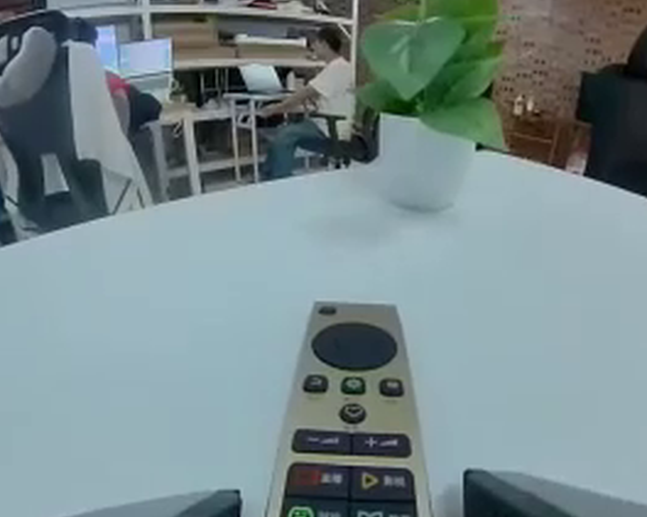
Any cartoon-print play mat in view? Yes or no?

No

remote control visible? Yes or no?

Yes

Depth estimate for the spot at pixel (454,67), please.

About 28.5 cm

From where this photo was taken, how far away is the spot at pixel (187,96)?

About 312.0 cm

